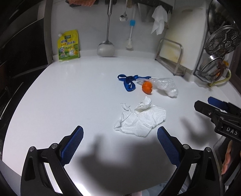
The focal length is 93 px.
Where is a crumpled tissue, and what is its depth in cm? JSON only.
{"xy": [140, 119], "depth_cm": 17.9}
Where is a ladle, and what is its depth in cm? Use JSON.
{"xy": [105, 48], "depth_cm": 40.8}
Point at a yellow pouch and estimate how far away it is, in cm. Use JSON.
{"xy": [68, 45], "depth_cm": 38.4}
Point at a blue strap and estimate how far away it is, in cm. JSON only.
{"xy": [128, 82], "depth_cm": 26.6}
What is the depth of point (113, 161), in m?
0.126
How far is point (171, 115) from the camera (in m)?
0.209
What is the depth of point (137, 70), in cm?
37.9
